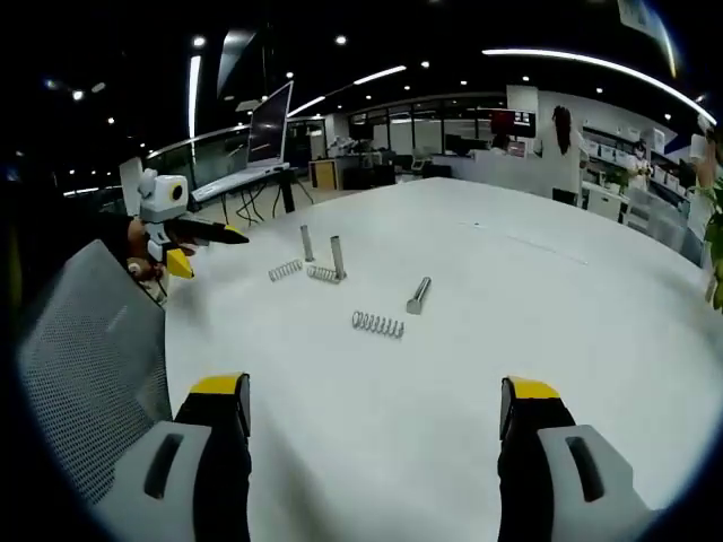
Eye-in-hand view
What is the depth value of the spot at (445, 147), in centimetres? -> 459.4
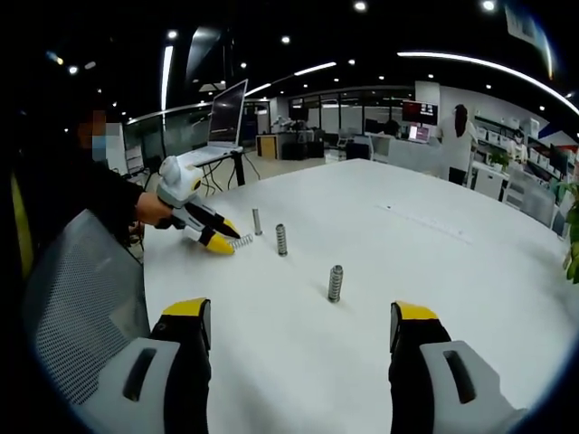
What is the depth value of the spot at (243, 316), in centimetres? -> 22.2
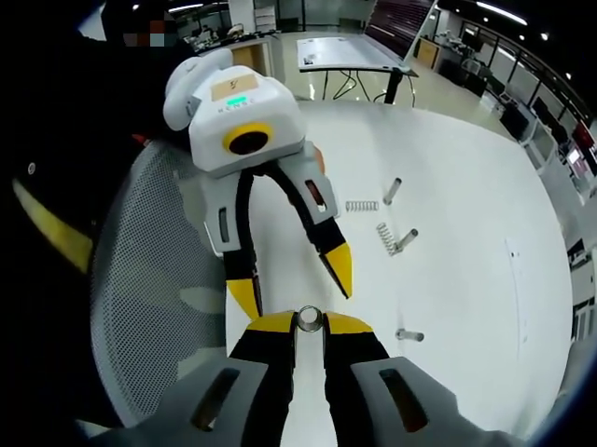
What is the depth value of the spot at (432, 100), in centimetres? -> 193.4
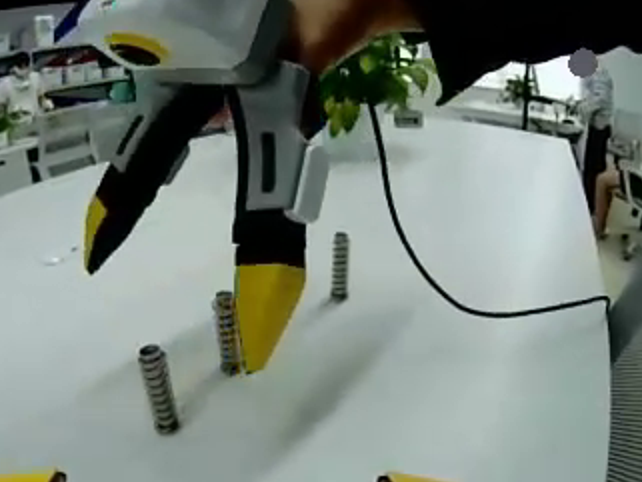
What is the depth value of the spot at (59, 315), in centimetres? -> 33.1
